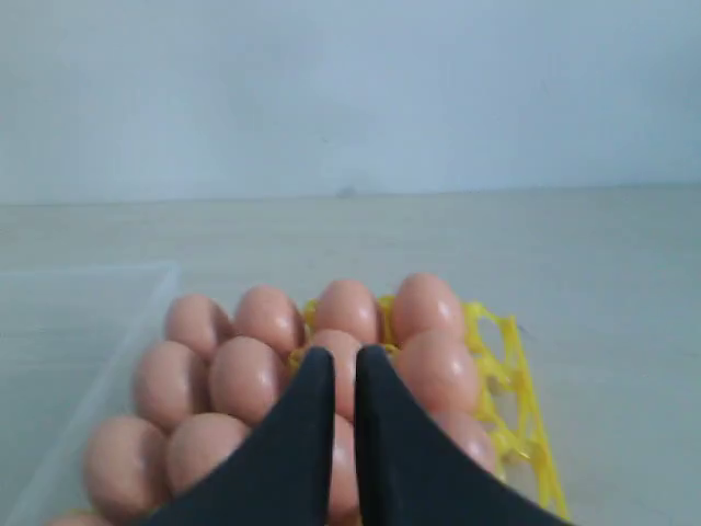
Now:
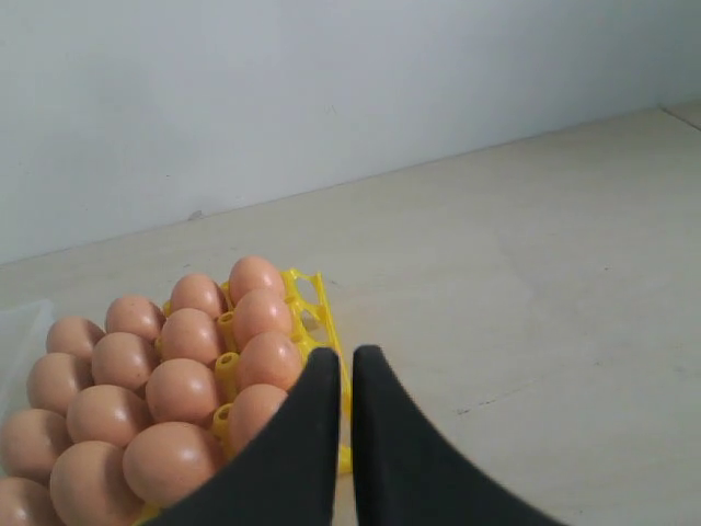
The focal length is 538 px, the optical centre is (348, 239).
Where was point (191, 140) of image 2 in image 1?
[366, 109]
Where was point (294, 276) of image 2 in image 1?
[478, 314]
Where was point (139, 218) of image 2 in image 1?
[290, 186]
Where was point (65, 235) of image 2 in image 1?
[212, 188]
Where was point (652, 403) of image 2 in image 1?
out of view
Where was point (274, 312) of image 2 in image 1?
[456, 369]
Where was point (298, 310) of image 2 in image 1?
[485, 371]
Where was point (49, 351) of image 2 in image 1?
[166, 335]
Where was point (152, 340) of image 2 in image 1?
[286, 354]
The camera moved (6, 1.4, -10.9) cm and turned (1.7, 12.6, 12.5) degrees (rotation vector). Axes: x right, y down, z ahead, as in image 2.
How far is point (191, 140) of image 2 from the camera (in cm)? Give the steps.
In image 1: (366, 109)
Lens distortion: small
With the camera's turn undone = (366, 109) rotated by (-1.7, -12.6, -12.5) degrees = (220, 135)
Disparity in x = 220 - 191 = 29 px
Pixels from centre = 220 - 348 = -128 px
Depth = (focal length · move right - pixels from centre · move ahead) / disparity = (538 · 6 - (-128) · (-10.9)) / 29 = (3228 - 1395.2) / 29 = 1832.8 / 29 = 63.2 cm
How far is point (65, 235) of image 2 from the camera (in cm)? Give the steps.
In image 1: (212, 188)
Lens distortion: small
With the camera's turn undone = (212, 188) rotated by (-1.7, -12.6, -12.5) degrees = (71, 247)
Disparity in y = 247 - 235 = 12 px
Pixels from centre = 247 - 239 = 8 px
Depth = (focal length · move down - pixels from centre · move ahead) / disparity = (538 · 1.4 - 8 · (-10.9)) / 12 = (753.2 - (-87.2)) / 12 = 840.4 / 12 = 70.0 cm
